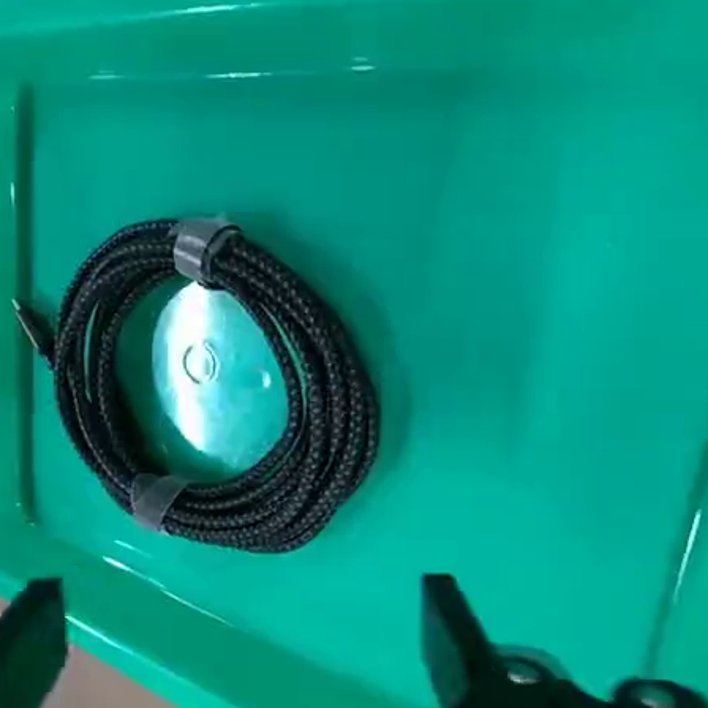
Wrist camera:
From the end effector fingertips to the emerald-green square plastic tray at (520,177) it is 135 millimetres.
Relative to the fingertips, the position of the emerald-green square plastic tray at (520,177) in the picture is higher.
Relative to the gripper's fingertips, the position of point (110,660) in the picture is lower.
